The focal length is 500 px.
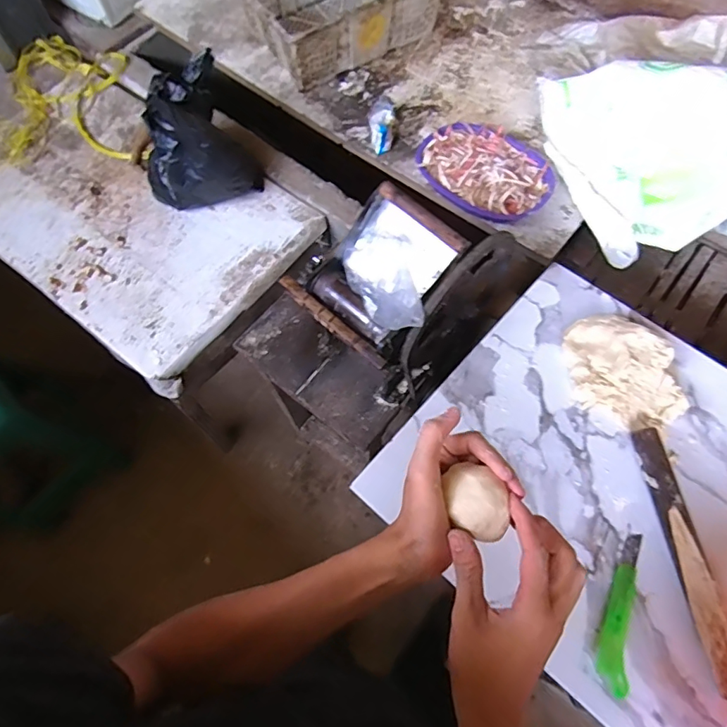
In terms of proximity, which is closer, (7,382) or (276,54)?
(276,54)

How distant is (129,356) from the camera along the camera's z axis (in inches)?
40.75

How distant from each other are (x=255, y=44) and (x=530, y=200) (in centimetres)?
90.4

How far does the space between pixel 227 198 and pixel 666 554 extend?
1.09 m

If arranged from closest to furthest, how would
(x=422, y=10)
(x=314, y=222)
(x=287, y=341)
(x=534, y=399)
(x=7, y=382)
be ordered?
1. (x=534, y=399)
2. (x=287, y=341)
3. (x=314, y=222)
4. (x=422, y=10)
5. (x=7, y=382)

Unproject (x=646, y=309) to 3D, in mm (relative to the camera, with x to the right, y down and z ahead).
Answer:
(695, -132, 1227)

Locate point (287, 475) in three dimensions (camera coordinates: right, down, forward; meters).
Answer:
(-0.228, 0.336, 1.502)

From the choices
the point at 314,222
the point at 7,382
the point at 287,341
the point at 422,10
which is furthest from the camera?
the point at 7,382

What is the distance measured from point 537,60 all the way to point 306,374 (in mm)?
1044

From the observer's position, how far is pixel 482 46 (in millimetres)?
1357

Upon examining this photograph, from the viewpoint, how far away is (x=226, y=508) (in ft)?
4.73

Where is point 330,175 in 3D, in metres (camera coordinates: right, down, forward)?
(-0.102, -0.586, 1.551)

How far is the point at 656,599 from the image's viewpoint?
610 mm

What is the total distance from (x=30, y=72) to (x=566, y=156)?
1.46m

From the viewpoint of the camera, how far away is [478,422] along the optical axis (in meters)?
0.71

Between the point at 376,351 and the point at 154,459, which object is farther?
the point at 154,459

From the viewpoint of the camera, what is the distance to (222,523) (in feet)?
4.70

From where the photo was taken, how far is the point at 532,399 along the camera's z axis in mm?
727

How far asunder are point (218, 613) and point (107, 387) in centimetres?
149.6

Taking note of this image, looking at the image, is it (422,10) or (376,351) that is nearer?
(376,351)

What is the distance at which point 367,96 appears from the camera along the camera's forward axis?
4.258ft

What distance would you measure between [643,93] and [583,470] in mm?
837

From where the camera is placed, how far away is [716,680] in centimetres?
56.2
